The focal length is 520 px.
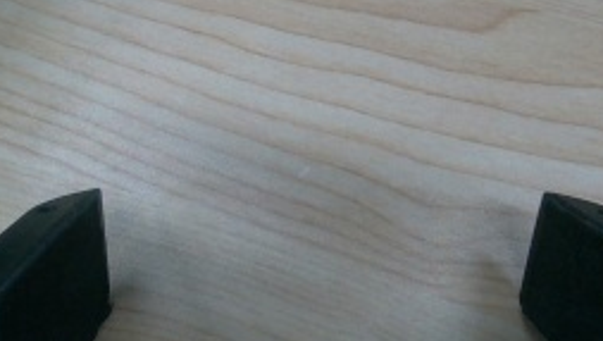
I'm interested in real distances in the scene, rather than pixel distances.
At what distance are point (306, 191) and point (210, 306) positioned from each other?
31mm

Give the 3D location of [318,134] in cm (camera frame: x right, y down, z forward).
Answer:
(0.4, -0.8, 11.9)

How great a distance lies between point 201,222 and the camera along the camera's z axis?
0.106m

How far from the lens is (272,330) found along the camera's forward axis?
0.315 ft

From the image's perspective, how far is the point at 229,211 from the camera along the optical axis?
0.354 ft

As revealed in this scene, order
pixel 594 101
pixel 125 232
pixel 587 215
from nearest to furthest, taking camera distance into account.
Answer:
pixel 587 215 < pixel 125 232 < pixel 594 101

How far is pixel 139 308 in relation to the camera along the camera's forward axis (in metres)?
0.096

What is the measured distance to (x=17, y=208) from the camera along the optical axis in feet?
0.344

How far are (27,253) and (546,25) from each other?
0.133 m

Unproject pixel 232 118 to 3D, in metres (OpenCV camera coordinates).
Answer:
(-0.016, -0.012, 0.120)

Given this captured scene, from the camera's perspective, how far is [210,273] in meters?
0.101

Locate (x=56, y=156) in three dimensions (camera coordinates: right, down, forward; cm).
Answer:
(-5.5, -0.3, 11.2)

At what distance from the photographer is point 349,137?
11.9cm

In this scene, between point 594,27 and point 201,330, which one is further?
point 594,27

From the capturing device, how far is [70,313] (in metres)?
0.073

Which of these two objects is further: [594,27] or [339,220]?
[594,27]

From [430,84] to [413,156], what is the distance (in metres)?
0.021

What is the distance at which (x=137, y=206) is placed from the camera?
0.107m

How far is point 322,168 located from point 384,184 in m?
0.014

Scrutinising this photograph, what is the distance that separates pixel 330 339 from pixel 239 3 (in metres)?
0.090

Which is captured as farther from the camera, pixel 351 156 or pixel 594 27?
pixel 594 27

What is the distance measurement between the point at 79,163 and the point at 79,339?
48mm

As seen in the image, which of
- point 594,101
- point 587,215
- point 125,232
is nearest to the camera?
point 587,215
